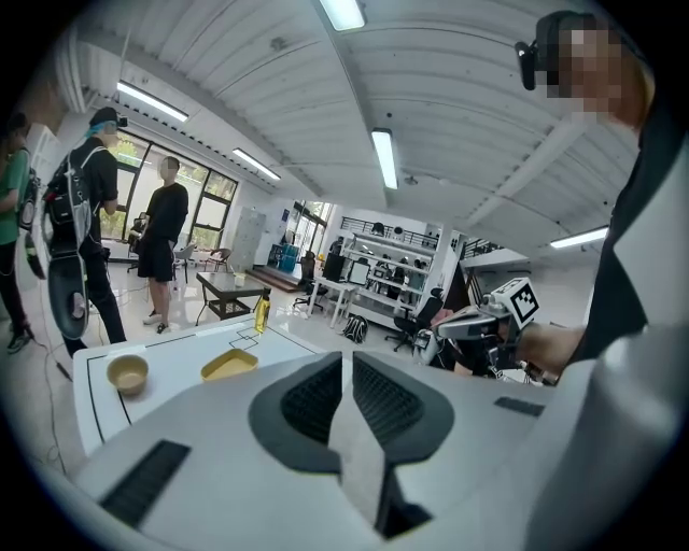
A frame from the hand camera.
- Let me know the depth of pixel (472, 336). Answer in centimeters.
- 22.3 centimeters
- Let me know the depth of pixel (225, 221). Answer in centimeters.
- 400.5 centimeters
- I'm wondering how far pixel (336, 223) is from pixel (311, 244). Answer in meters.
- 1.053 meters
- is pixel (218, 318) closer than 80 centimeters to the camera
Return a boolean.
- false
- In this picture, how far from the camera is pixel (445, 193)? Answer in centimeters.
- 251.7 centimeters
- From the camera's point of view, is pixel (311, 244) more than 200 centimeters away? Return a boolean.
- true
